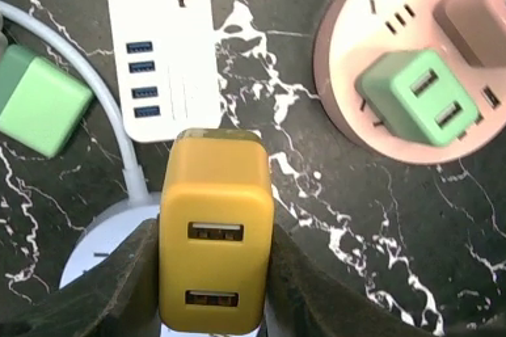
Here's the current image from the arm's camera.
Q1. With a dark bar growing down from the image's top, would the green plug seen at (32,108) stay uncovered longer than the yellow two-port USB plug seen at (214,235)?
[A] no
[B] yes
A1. [A]

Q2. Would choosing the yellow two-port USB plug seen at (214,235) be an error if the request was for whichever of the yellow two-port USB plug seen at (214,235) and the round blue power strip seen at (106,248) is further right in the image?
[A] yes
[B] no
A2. [B]

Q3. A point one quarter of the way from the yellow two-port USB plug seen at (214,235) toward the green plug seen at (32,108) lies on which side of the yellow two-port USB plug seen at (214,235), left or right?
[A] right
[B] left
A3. [B]

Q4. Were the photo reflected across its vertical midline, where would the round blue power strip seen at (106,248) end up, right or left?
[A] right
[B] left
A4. [A]

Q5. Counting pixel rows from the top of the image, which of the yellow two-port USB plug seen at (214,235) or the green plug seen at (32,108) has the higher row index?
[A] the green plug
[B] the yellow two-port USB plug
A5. [B]

